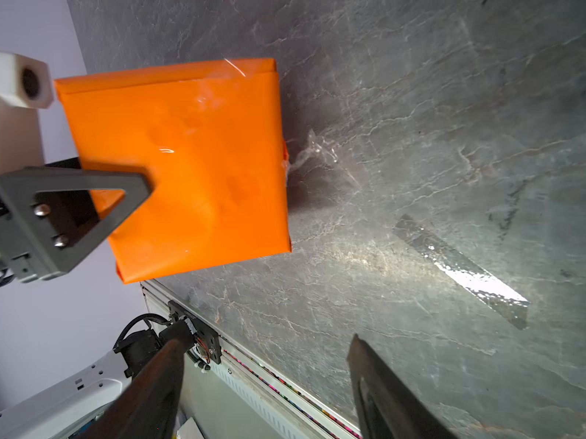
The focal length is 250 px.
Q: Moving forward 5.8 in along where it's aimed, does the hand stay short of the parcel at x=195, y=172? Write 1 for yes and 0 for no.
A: 0
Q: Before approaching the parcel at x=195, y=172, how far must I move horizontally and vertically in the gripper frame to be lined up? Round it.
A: 5 cm left, then 3 cm up
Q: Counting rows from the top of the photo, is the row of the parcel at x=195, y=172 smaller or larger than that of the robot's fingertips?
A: smaller
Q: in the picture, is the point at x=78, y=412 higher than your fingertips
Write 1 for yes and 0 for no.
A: 0
